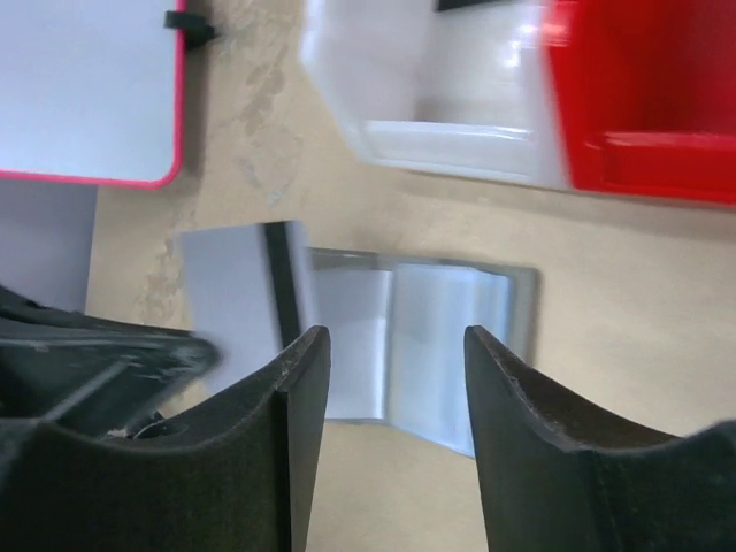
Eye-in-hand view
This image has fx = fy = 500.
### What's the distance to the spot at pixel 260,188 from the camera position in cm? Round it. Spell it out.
thirty-nine centimetres

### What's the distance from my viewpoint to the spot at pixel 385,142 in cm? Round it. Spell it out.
twenty-five centimetres

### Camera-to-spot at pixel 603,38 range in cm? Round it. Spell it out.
sixteen centimetres

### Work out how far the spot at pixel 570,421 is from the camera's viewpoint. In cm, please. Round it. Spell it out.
eight centimetres

